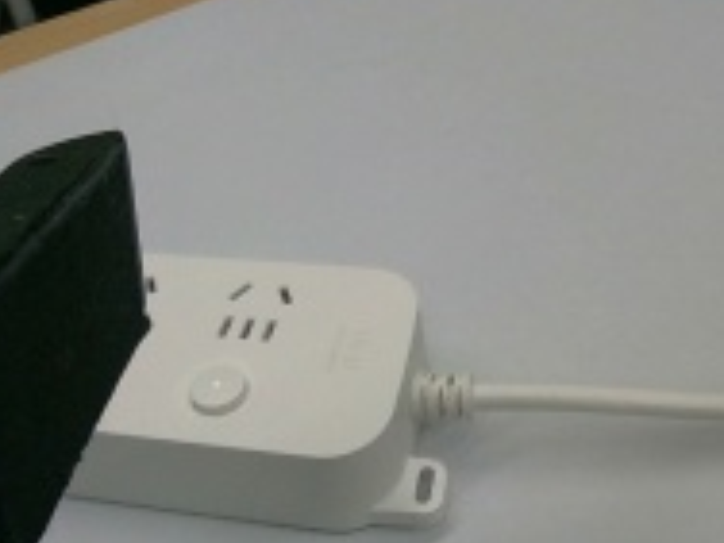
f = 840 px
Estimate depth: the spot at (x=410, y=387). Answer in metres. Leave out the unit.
0.222
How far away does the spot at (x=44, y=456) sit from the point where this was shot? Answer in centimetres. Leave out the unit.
8.4
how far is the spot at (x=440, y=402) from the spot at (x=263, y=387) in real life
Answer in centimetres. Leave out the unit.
4.7
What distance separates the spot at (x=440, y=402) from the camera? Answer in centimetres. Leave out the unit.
22.4
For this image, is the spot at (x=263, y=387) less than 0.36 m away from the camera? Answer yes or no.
yes
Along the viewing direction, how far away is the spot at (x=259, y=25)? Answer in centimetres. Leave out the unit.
45.7
